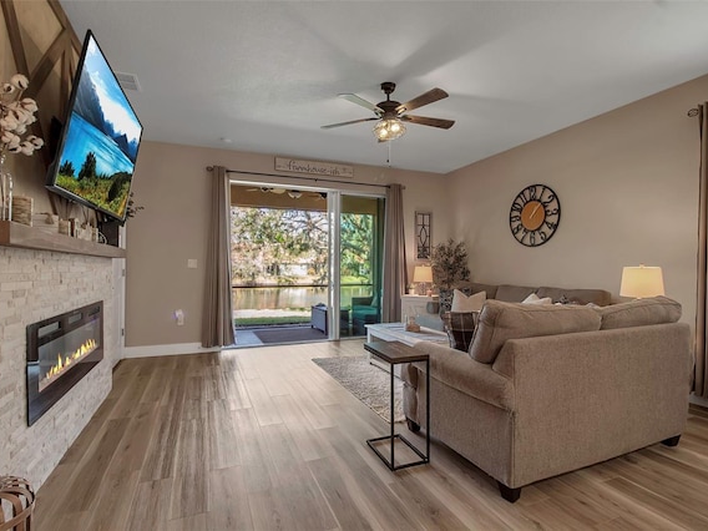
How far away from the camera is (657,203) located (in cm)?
357

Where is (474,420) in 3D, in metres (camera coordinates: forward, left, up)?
(2.06, -0.66, -0.85)

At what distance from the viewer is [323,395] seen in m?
3.46

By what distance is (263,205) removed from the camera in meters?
7.27

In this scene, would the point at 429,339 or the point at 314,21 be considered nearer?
the point at 314,21

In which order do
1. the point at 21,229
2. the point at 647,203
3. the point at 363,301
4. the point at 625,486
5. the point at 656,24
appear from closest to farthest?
1. the point at 21,229
2. the point at 625,486
3. the point at 656,24
4. the point at 647,203
5. the point at 363,301

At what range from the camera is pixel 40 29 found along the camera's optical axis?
7.31ft

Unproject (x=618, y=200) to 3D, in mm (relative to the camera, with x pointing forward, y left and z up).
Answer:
(3906, -2771, 684)

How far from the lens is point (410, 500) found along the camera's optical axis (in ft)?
6.26

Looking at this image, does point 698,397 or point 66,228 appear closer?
point 66,228

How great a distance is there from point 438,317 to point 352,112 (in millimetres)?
2694

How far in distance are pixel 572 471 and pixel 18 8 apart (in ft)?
12.8

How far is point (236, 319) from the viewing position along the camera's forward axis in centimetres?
813

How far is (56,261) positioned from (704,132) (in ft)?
15.9

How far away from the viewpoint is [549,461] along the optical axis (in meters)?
1.94

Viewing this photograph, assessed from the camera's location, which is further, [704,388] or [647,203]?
[647,203]

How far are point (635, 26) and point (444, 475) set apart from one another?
10.4ft

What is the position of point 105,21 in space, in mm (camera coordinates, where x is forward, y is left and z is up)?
(2570, 1668, 1637)

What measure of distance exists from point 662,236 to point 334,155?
4036mm

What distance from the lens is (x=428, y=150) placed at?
5334mm

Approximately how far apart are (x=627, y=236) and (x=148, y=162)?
5.70 metres

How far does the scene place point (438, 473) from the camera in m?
2.15

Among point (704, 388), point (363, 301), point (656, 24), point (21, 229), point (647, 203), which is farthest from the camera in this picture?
point (363, 301)
